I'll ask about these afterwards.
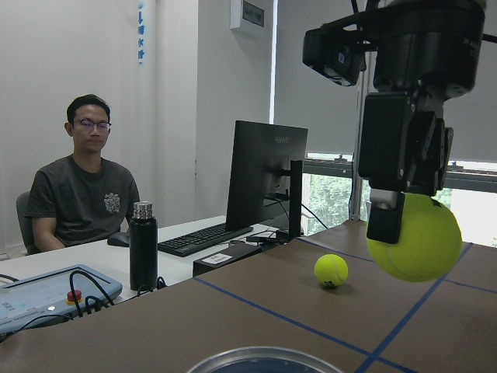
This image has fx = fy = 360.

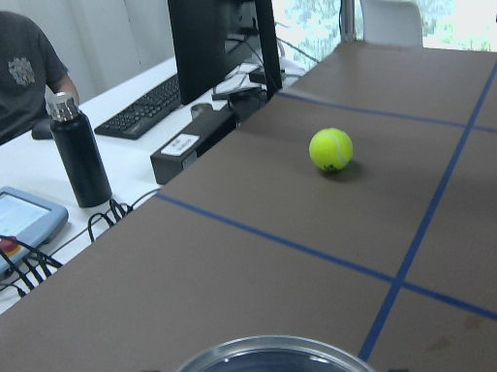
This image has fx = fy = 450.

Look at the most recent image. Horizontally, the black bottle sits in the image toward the left.
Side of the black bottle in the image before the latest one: left.
